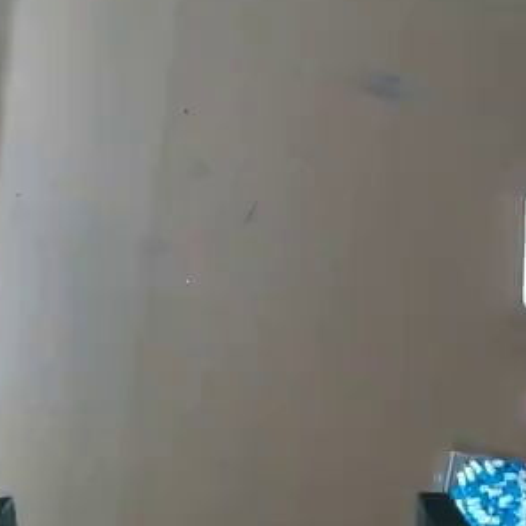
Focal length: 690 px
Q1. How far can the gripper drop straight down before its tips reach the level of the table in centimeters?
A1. 43.0

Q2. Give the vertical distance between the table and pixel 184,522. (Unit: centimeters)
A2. 0.0

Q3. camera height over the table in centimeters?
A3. 57.5

